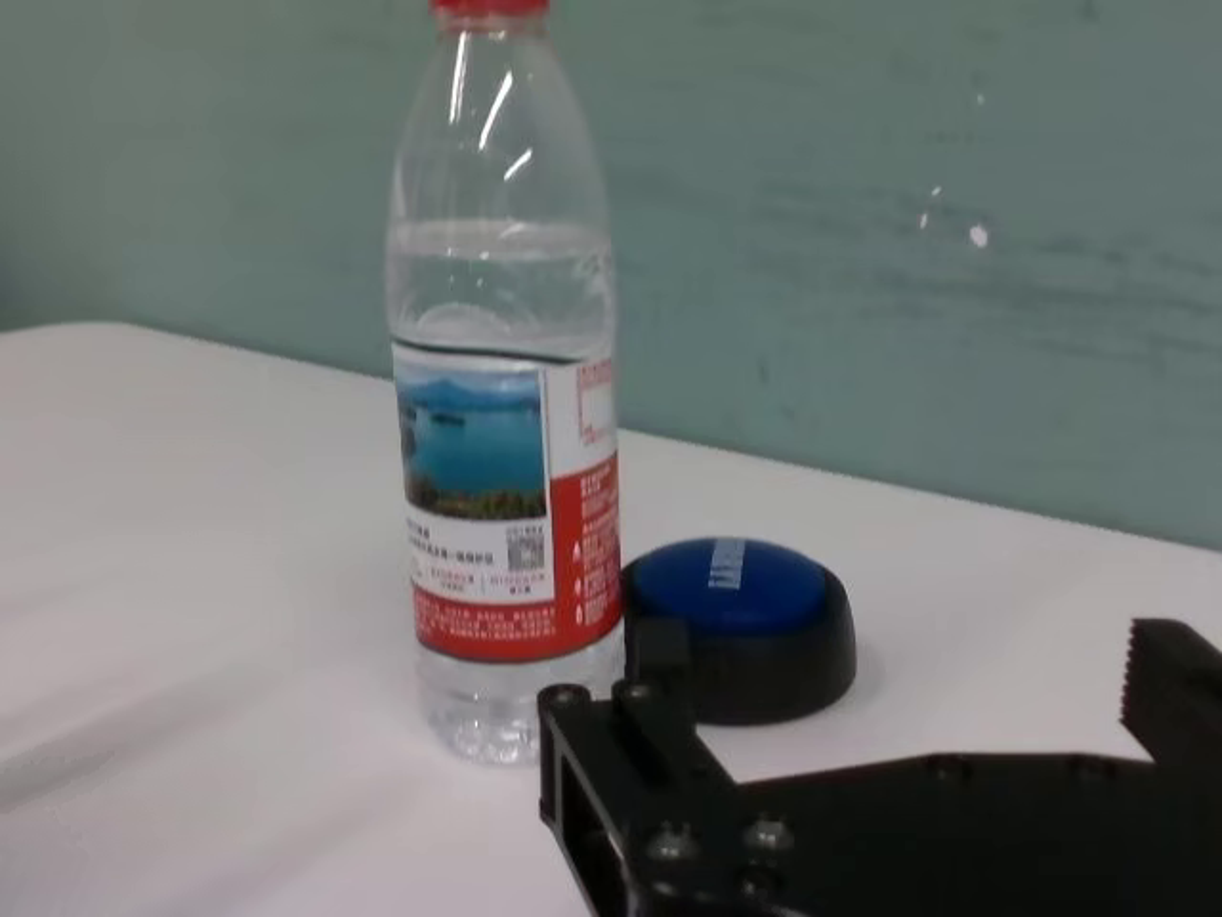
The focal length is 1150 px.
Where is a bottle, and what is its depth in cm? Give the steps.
Pixel: (499, 247)
Opposite edges: (397, 385), (614, 375)
Apparent size = sqrt((614 - 397)^2 + (385 - 375)^2) = 217 px
Actual size: about 5.9 cm
Depth = focal length * actual size / apparent size = 1150 * 5.9 / 217 = 31.3 cm
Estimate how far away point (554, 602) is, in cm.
32.0
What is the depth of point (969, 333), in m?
0.54
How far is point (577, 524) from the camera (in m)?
0.32
